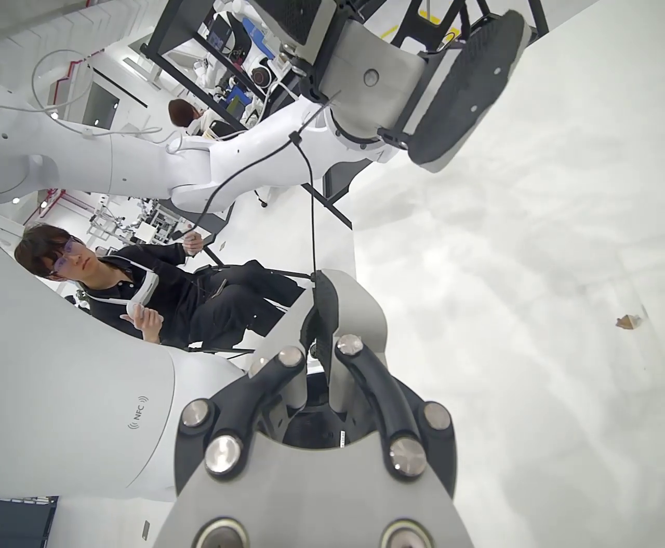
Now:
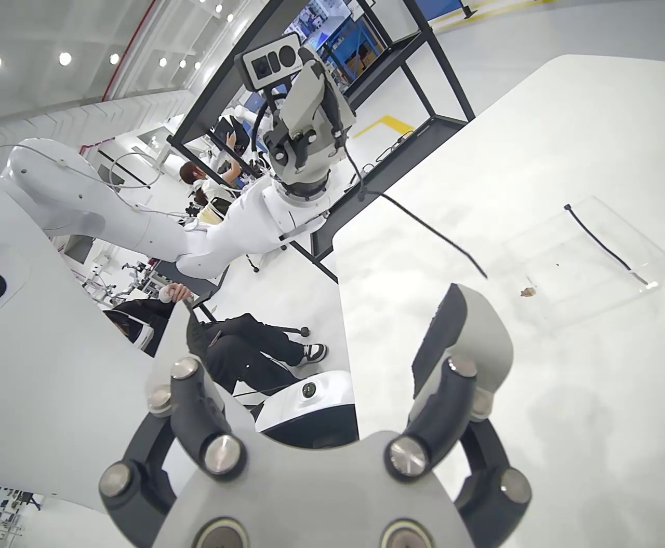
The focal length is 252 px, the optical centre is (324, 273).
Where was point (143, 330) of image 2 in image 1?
[147, 276]
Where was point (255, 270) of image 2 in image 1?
[263, 204]
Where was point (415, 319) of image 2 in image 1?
[452, 322]
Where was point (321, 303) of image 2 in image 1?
[333, 247]
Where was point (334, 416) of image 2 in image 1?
hidden
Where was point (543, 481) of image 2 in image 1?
out of view
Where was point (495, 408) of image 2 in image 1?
[550, 475]
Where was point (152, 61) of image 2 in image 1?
out of view
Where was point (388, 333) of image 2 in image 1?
[414, 333]
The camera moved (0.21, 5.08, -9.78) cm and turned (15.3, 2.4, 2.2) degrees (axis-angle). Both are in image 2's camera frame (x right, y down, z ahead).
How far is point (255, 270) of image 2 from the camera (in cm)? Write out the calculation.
Same point in image 1: (263, 204)
Lens distortion: small
Corrected for the turn = (263, 204) rotated by (-15.3, -2.4, -2.2) degrees = (253, 275)
Disparity in y = 275 - 270 = 5 px, too small to triangulate
Estimated depth ≈ 275.6 cm
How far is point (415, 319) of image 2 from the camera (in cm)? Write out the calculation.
Same point in image 1: (452, 322)
Lens distortion: small
Corrected for the turn = (452, 322) rotated by (-15.3, -2.4, -2.2) degrees = (453, 390)
Disparity in y = 390 - 319 = 71 px
Pixels from centre = 390 - 273 = 117 px
Depth = (focal length * move down - pixels from centre * move ahead) / disparity = (252 * 5.08 - 117 * (-9.78)) / 71 = (1280.16 - (-1144.26)) / 71 = 2424.42 / 71 = 34.1 cm
